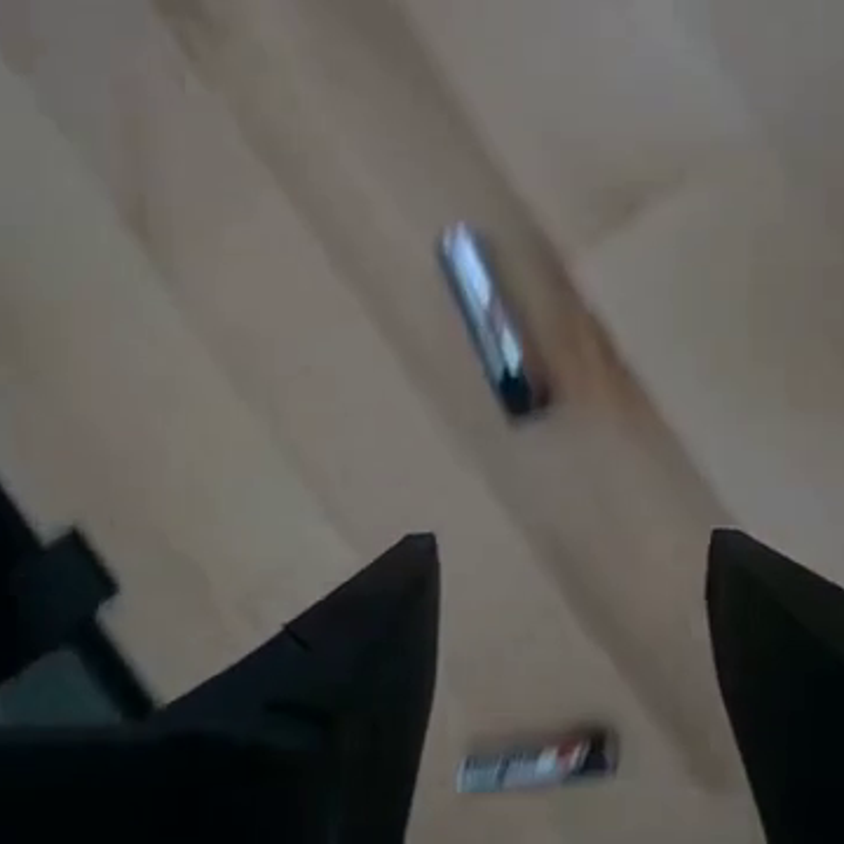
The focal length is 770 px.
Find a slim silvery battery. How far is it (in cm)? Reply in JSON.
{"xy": [486, 317], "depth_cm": 17.0}
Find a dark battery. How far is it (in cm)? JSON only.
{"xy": [533, 758], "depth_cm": 20.3}
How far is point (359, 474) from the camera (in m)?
0.198
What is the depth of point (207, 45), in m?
0.179
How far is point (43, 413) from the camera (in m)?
0.234
